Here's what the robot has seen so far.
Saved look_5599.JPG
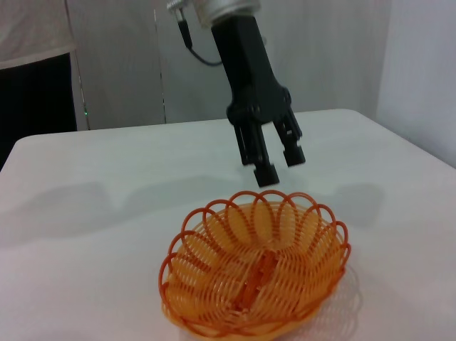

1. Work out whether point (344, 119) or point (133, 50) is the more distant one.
Point (133, 50)
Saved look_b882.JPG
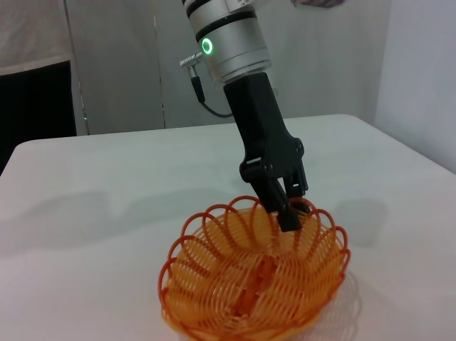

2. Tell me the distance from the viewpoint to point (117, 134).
732 millimeters
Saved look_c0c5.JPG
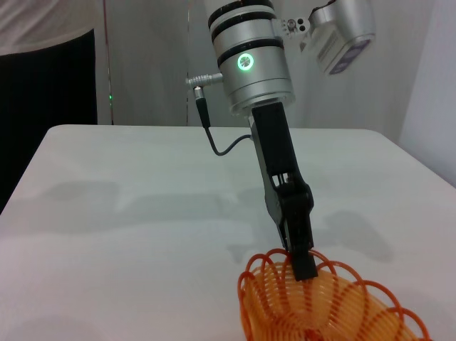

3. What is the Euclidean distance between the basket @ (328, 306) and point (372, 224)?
213 millimeters
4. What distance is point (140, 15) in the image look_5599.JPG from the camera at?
1714 millimeters
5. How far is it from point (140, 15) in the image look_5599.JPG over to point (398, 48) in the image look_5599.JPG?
1243 millimeters
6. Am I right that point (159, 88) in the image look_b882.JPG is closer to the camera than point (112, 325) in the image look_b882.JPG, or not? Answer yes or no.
No
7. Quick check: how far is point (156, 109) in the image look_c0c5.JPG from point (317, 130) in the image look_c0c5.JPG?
1231 millimeters
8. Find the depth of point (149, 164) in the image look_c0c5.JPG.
617 millimeters
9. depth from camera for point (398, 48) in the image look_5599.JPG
734 millimeters
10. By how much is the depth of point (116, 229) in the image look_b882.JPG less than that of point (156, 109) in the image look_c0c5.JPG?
1456 millimeters
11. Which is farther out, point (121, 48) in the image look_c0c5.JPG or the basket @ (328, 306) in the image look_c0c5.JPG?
Point (121, 48) in the image look_c0c5.JPG
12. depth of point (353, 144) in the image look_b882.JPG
707 millimeters
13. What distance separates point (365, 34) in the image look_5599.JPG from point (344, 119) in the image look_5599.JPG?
186 millimeters
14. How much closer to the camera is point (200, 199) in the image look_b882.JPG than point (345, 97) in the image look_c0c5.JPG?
523 millimeters
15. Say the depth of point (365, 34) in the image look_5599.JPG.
843 millimeters
